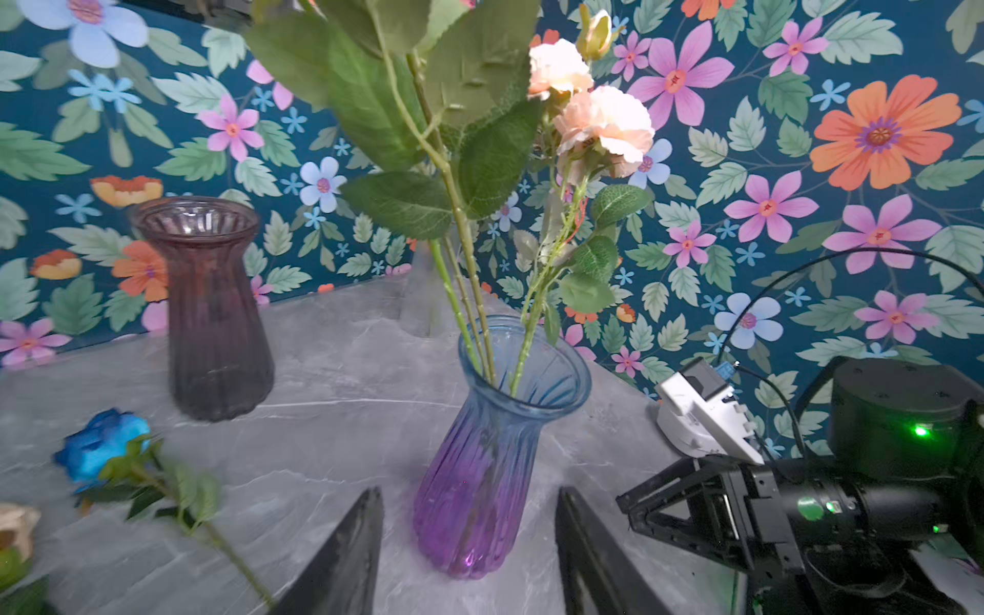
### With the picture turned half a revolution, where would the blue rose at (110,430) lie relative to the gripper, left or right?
right

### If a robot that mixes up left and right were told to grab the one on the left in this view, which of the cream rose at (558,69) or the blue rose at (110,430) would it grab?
the cream rose

